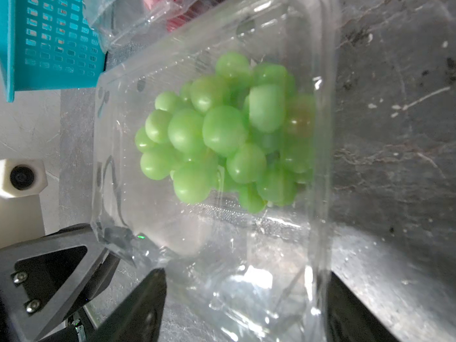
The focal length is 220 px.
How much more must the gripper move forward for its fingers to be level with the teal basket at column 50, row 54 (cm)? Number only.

23.3

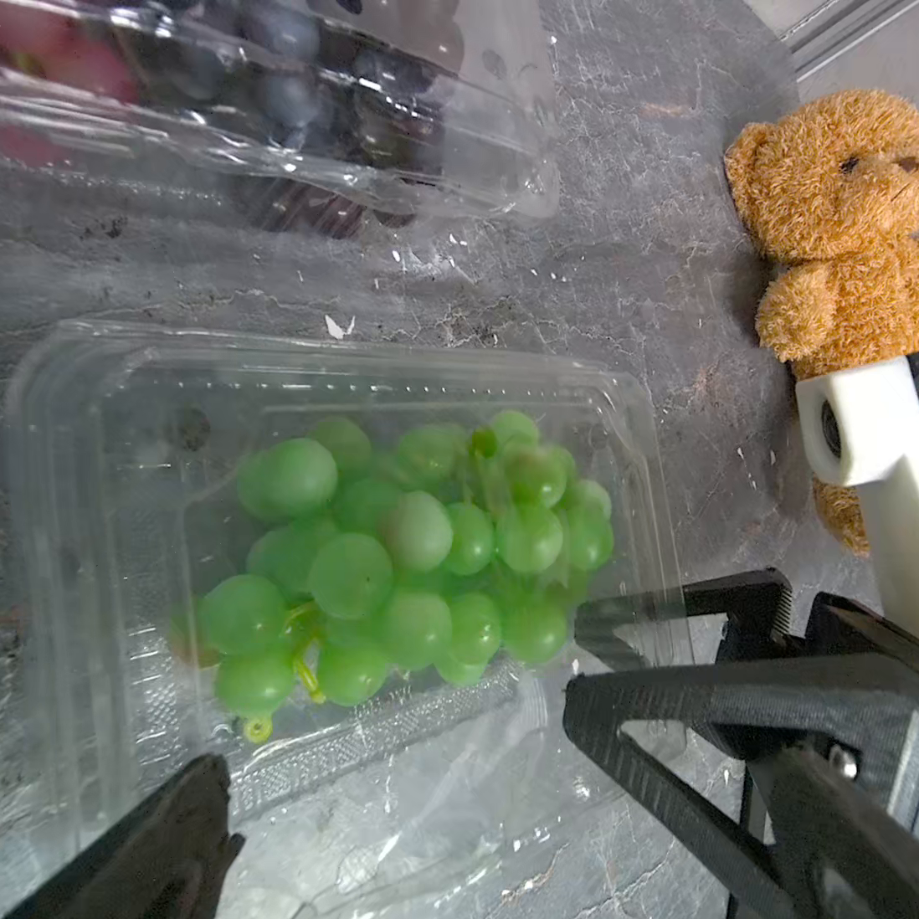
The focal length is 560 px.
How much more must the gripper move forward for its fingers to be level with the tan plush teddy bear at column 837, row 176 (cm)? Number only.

35.4

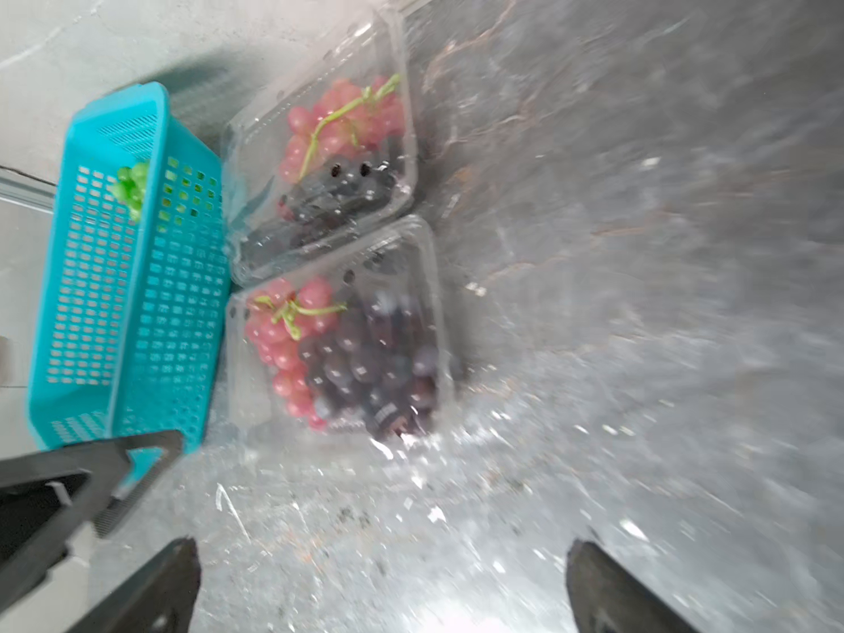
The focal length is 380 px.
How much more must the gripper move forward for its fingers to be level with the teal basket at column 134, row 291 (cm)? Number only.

23.2

